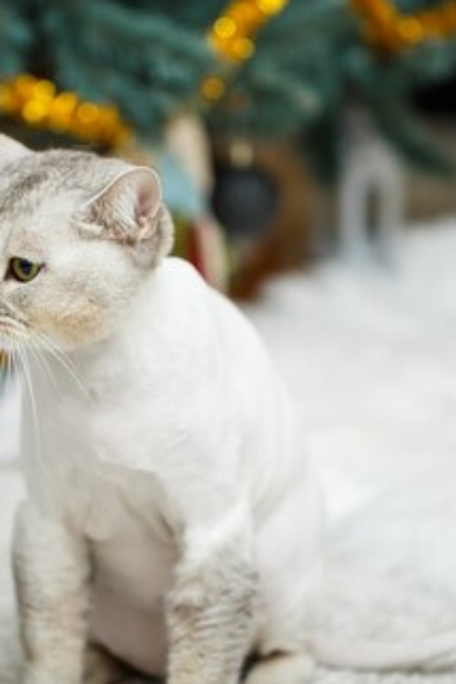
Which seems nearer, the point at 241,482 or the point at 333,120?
the point at 241,482

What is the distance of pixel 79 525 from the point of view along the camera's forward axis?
43.5 inches

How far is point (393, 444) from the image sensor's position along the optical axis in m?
1.71

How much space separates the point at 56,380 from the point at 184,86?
0.70m

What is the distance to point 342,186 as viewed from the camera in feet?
7.60

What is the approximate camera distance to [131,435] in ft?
3.41

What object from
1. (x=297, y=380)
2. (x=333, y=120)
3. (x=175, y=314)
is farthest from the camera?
(x=333, y=120)

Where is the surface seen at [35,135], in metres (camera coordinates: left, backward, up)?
(0.21, -1.75, 0.23)

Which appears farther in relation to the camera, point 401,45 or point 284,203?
point 284,203

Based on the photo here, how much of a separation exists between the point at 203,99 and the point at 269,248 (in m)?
0.59

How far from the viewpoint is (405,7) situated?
2168 mm

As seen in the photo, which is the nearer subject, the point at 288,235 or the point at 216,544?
the point at 216,544

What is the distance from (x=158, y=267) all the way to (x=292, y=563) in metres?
0.26

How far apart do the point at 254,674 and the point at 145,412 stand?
0.87 feet

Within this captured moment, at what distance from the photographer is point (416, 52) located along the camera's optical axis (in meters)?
2.18

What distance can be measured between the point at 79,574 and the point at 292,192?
5.45 ft

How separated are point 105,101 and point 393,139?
71 centimetres

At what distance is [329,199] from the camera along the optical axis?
2.46m

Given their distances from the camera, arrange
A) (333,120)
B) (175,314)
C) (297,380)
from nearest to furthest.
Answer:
(175,314) → (297,380) → (333,120)

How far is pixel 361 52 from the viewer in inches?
83.5

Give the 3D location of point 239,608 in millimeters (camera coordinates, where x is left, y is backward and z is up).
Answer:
(-8, -1090, -182)

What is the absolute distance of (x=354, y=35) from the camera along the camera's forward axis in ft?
6.96

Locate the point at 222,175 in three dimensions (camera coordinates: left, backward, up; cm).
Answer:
(1, -203, 21)
